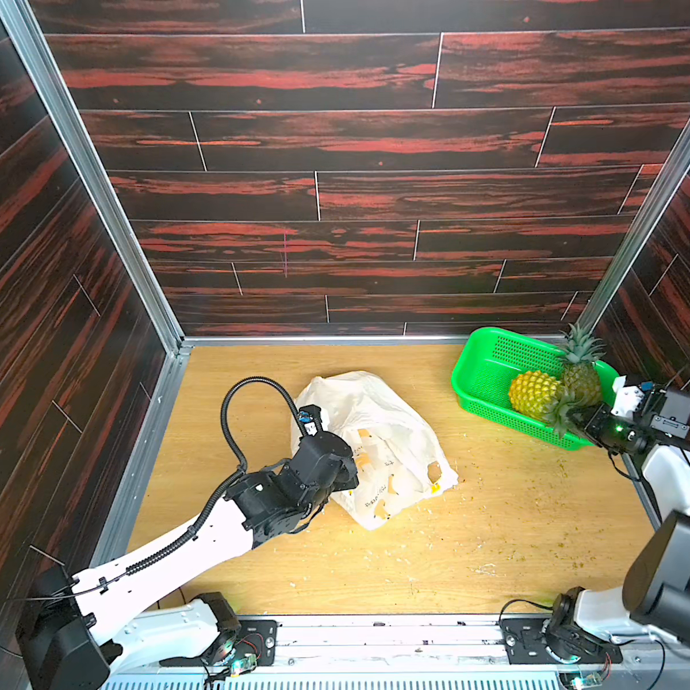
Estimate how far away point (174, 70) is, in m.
0.737
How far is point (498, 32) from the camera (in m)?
0.696
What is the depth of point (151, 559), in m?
0.449
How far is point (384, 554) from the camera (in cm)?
85.3
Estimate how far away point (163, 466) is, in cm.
99.1
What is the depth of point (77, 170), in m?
0.849
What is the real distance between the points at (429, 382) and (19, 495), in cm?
89.6
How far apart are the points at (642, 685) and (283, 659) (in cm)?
61.0
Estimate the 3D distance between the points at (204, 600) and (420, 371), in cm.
75.9
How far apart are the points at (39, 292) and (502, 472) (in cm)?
99.6
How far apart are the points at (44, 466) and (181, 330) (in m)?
0.591
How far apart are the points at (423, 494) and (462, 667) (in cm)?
31.0
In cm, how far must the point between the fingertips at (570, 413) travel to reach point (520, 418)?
10.9
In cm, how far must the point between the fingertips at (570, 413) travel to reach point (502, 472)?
20.3
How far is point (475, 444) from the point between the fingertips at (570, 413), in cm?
23.1
